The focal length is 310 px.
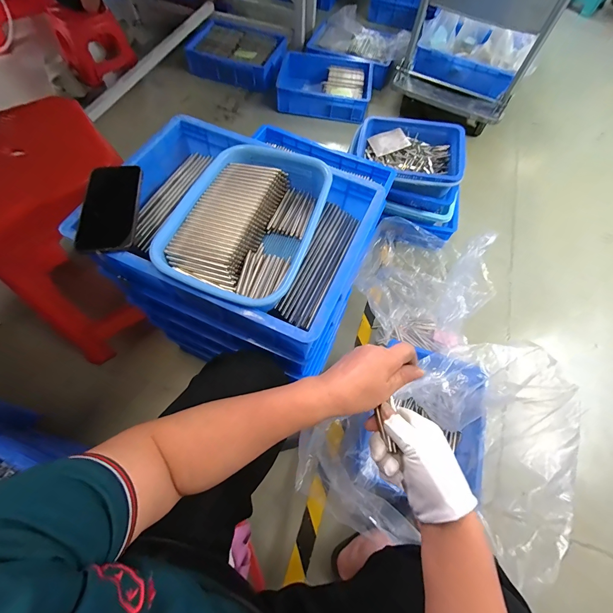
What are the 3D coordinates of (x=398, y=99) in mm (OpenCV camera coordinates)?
(437, -984, 1476)

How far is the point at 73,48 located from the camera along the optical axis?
1381 mm

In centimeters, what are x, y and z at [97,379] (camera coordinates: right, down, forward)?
(-54.3, 19.0, 80.8)

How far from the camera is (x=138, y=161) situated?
0.52 meters

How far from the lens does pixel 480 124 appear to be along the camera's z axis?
1.31 m

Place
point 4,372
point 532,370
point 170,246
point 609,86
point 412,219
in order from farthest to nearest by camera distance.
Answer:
point 609,86
point 412,219
point 4,372
point 532,370
point 170,246

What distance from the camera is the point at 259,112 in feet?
4.99

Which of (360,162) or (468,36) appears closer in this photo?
(360,162)

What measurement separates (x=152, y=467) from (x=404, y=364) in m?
0.29

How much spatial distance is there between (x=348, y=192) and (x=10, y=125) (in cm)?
65.4

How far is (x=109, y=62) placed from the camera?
58.73 inches

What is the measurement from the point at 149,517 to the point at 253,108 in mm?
1663

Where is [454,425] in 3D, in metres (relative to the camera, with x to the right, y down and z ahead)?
(0.321, 0.259, 0.673)

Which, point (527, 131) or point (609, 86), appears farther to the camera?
point (609, 86)

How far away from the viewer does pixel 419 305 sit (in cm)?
92.3

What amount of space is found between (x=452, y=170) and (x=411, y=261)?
0.937ft

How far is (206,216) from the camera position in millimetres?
489

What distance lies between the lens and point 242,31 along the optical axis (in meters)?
1.55

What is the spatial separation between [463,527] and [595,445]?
86.9cm

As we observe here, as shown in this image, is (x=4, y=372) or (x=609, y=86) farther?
(x=609, y=86)

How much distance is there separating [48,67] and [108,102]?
47.9 centimetres

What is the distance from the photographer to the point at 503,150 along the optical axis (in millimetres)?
1382

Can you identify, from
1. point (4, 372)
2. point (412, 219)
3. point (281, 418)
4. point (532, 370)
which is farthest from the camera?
point (412, 219)
